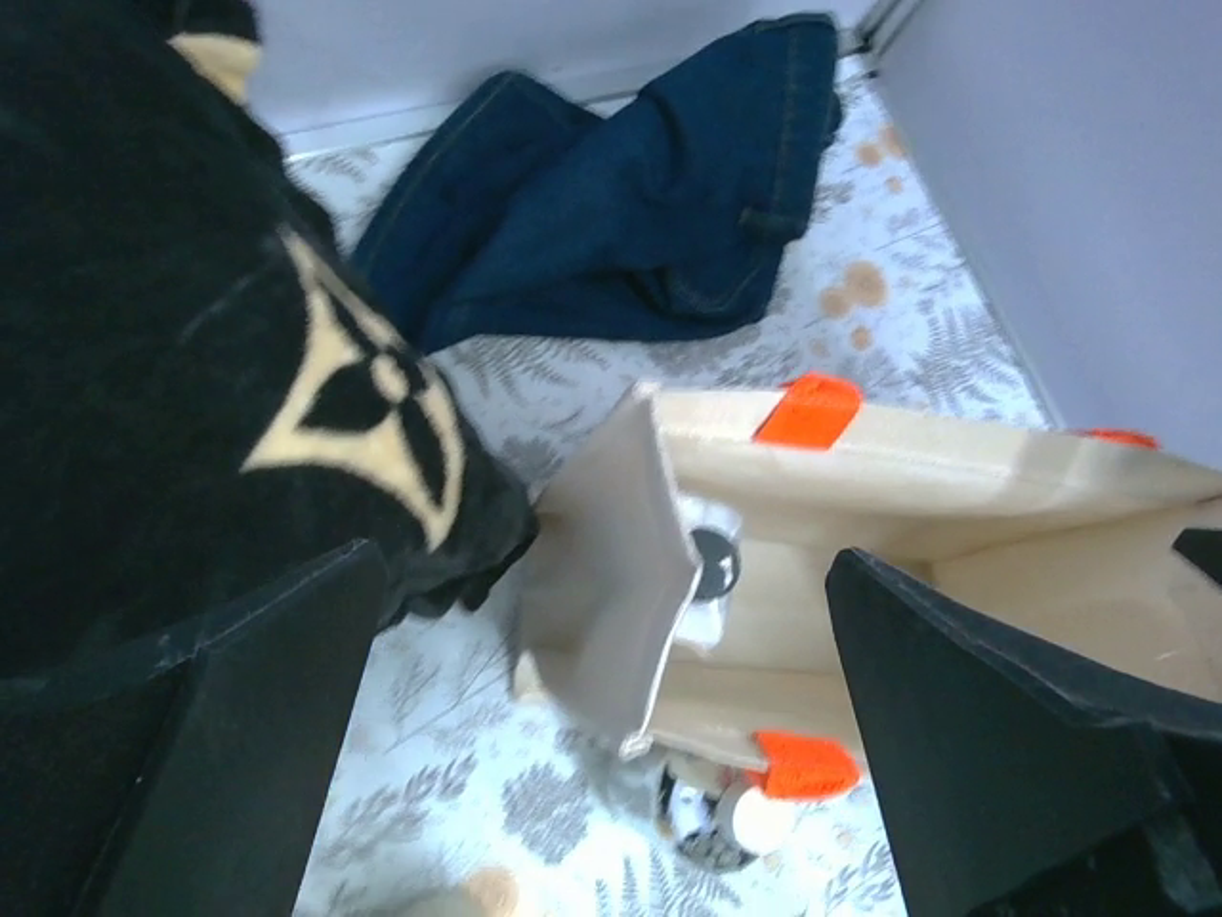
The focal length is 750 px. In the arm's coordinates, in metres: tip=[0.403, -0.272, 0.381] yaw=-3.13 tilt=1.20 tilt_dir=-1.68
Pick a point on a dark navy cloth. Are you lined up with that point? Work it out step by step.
Dark navy cloth: at (545, 218)
Spot straight below the gripper: (436, 658)
Error right in the picture ≈ 0.042 m
Error up in the picture ≈ 0.277 m
Picture right, in the arm's axes = (cos(yaw), sin(yaw)) = (cos(-3.13), sin(-3.13)) = (-1.000, -0.012)
Picture up, in the arm's axes = (-sin(yaw), cos(yaw)) = (0.012, -1.000)
Move = error right × picture right + error up × picture up = 0.042 × (-1.000, -0.012) + 0.277 × (0.012, -1.000) = (-0.039, -0.278) m
Target = tip + move = (0.403, -0.272) + (-0.039, -0.278) = (0.364, -0.550) m
Length of the move = √((-0.039)² + (-0.278)²) = 0.281 m
Lined up (within 0.02 m)? 0.281 ≥ 0.02, so no
